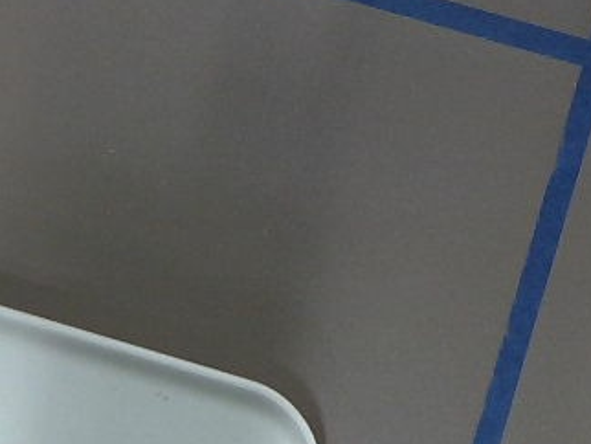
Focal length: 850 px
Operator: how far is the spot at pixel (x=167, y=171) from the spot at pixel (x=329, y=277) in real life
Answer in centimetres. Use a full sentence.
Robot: The estimated distance from the spot at pixel (x=167, y=171) to the spot at pixel (x=329, y=277) is 7.3 centimetres.
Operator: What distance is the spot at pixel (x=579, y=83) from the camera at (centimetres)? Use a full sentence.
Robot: The distance between the lens and the spot at pixel (x=579, y=83) is 31.0 centimetres.
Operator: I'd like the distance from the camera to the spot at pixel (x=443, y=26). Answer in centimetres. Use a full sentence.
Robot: The picture puts the spot at pixel (x=443, y=26) at a depth of 31.1 centimetres.
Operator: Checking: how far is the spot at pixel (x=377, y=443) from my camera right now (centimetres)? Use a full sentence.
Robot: From where the picture was taken, the spot at pixel (x=377, y=443) is about 32.0 centimetres away.
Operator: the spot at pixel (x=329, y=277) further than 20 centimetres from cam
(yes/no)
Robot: Yes
